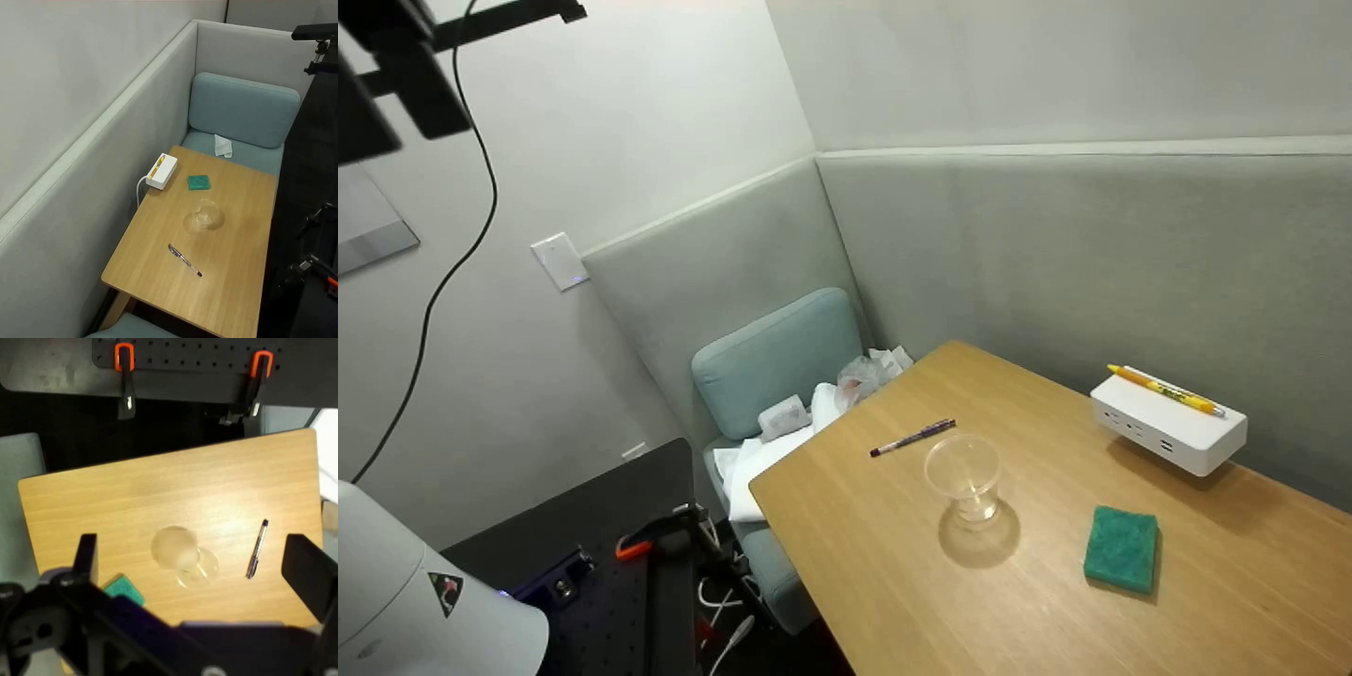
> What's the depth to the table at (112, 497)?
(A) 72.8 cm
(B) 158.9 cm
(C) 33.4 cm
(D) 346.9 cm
(A) 72.8 cm
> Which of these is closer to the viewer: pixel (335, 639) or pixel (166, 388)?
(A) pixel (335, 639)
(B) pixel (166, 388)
(A) pixel (335, 639)
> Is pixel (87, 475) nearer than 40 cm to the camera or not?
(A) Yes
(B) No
(B) No
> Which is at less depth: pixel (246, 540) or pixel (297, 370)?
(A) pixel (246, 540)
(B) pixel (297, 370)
(B) pixel (297, 370)
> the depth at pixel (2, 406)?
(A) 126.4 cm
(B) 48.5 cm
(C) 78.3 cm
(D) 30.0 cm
(A) 126.4 cm
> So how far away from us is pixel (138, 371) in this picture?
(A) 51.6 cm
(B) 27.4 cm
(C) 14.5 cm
(A) 51.6 cm
